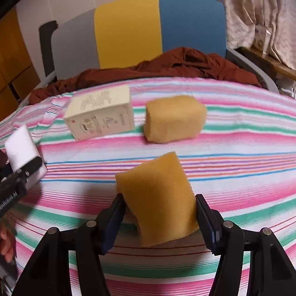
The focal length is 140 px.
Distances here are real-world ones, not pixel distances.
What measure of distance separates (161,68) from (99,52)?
1.802ft

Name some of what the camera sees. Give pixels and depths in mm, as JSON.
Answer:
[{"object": "cream cardboard box", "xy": [101, 115], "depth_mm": 172}, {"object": "yellow sponge", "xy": [157, 200], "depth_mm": 97}]

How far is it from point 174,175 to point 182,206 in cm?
2.5

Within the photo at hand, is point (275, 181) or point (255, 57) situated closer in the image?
point (275, 181)

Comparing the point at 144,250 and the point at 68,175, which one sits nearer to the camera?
the point at 144,250

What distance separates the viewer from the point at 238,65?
19.41 inches

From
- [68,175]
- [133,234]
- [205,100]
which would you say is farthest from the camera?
[205,100]

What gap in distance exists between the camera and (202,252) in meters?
0.097

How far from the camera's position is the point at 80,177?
16.3 centimetres

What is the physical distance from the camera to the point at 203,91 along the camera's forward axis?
24.8 centimetres

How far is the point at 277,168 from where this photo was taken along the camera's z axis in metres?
0.133

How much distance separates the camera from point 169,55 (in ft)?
1.245

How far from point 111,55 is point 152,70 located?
1.605 feet

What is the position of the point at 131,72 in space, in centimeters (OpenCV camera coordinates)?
(-4.7, -19.7, 32.6)

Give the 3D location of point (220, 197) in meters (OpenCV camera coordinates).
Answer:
(0.076, 0.052, 0.128)

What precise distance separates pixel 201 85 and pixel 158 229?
28.2cm

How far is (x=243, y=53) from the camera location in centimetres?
58.8

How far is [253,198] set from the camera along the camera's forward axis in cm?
11.9
